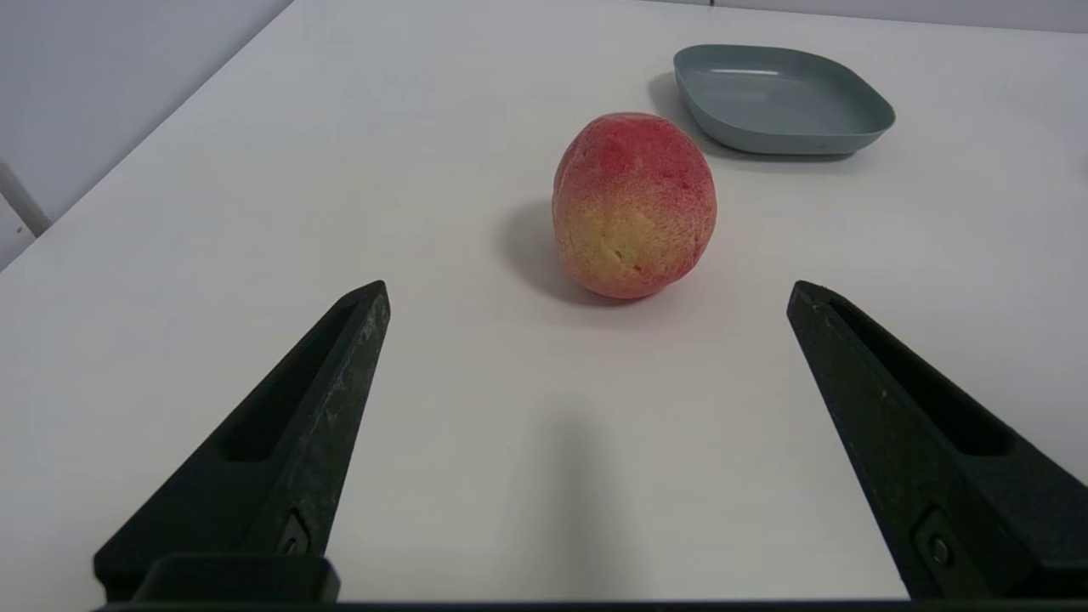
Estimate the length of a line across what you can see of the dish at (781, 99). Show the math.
True size ≈ 14.1 cm
Edges: (680, 96), (893, 107)
Apparent size = sqrt((893 - 680)^2 + (107 - 96)^2) = 213 px
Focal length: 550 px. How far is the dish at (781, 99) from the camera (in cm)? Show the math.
Depth = focal length * true size / apparent size = 550 * 14.1 / 213 = 36.4 cm
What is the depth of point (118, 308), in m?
0.229
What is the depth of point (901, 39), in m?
0.510
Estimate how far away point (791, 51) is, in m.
0.408
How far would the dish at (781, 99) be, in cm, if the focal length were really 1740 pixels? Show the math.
Depth = focal length * true size / apparent size = 1740 * 14.1 / 213 = 115.2 cm
